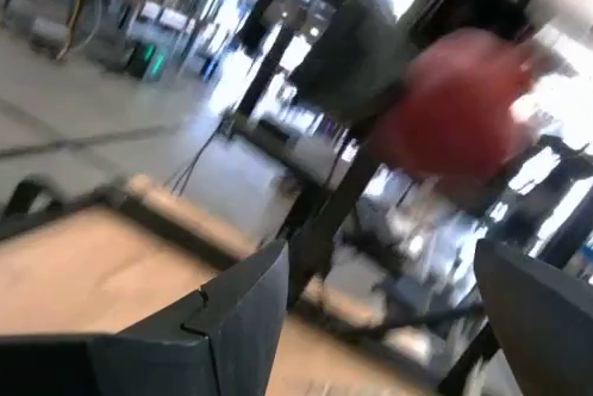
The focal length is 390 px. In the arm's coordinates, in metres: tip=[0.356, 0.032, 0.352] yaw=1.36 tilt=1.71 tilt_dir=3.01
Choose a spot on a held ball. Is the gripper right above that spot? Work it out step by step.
Held ball: pixel (461, 98)
Going straight down, the gripper lands at: (380, 252)
Offset right in the image ≈ -0.003 m
Offset up in the image ≈ 0.004 m
Image right, in the arm's axes = (cos(yaw), sin(yaw)) = (cos(1.36), sin(1.36)) = (0.209, 0.978)
Image up, in the arm's axes = (-sin(yaw), cos(yaw)) = (-0.978, 0.209)
Move = offset right × image right + offset up × image up = -0.003 × (0.209, 0.978) + 0.004 × (-0.978, 0.209) = (-0.005, -0.002) m
New position = tip + move = (0.356, 0.032) + (-0.005, -0.002) = (0.351, 0.030) m
Distance to move = √((-0.005)² + (-0.002)²) = 0.005 m
Lined up (within 0.02 m)? 0.005 < 0.02, so yes
